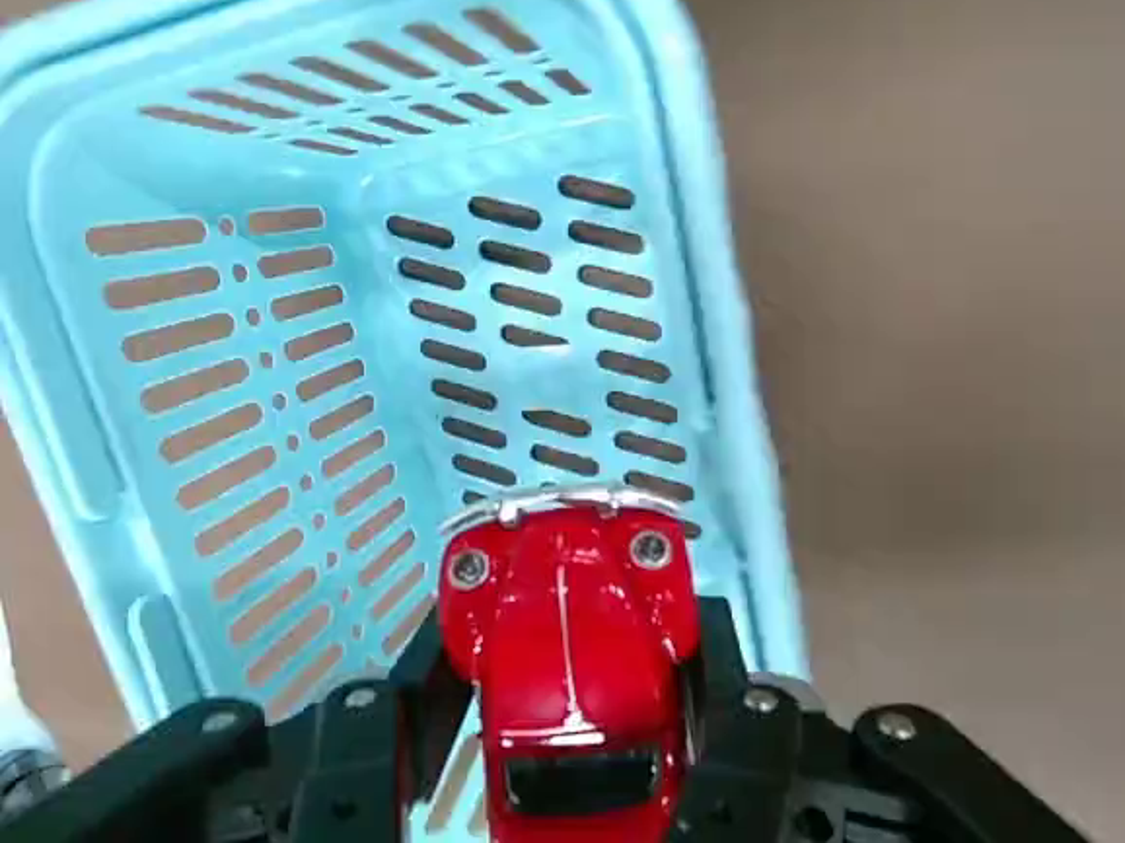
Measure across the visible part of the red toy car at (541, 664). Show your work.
Physical size ≈ 3.6 cm
Edge pixels: (454, 664), (678, 664)
Apparent size = 678 - 454 = 224 px
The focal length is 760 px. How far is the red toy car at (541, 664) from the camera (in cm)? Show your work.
Depth = focal length * physical size / apparent size = 760 * 3.6 / 224 = 12.2 cm
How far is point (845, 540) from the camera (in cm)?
37.5
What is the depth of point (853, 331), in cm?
34.9
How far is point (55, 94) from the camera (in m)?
0.217
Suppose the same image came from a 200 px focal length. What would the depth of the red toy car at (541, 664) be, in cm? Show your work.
Depth = focal length * physical size / apparent size = 200 * 3.6 / 224 = 3.2 cm
